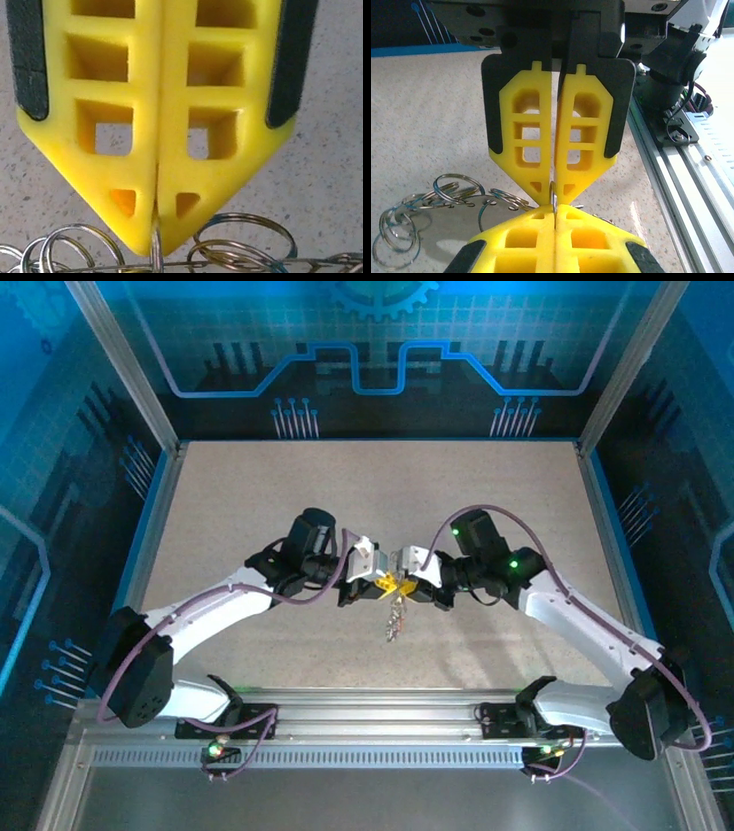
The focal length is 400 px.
Measured from the camera, the spot at column 3, row 141 is 29.6 centimeters away.
Of the spot at column 119, row 164 and the spot at column 293, row 151, nearest the camera position is the spot at column 119, row 164.
Between the spot at column 298, row 102 and the spot at column 238, row 211, the one lying at greater depth is the spot at column 238, row 211.
By my estimate, the spot at column 352, row 223 is 30.3 centimeters from the camera.
The range from the camera to the spot at column 276, row 147 is 7.5 centimeters.
The 3D distance between the spot at column 352, row 223 and the spot at column 293, row 151 comes to 7.0 centimeters.
As the crow flies, the spot at column 238, row 211 to the spot at column 298, row 102 is 23.3 centimeters.
